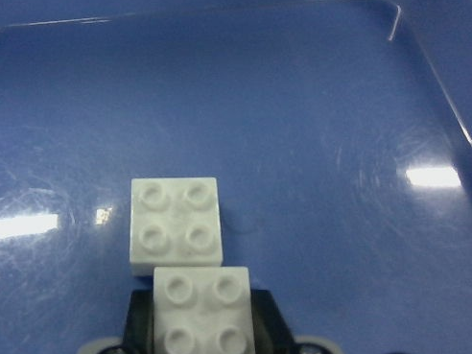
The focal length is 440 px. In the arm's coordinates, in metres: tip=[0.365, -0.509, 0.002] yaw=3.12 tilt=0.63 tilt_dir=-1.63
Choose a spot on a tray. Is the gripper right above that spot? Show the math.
Tray: at (291, 64)
Spot straight below the gripper: (201, 320)
Gap right in the picture ~ 0.049 m
Gap up in the picture ~ 0.117 m
Picture right, in the arm's axes = (cos(yaw), sin(yaw)) = (cos(3.12), sin(3.12)) = (-1.000, 0.022)
Picture up, in the arm's axes = (-sin(yaw), cos(yaw)) = (-0.022, -1.000)
Move = gap right * picture right + gap up * picture up = 0.049 * (-1.000, 0.022) + 0.117 * (-0.022, -1.000) = (-0.052, -0.116) m
Target = tip + move = (0.365, -0.509) + (-0.052, -0.116) = (0.313, -0.625) m
Distance to move = sqrt((-0.052)**2 + (-0.116)**2) = 0.127 m
Lined up (within 0.02 m)? 0.127 >= 0.02, so no
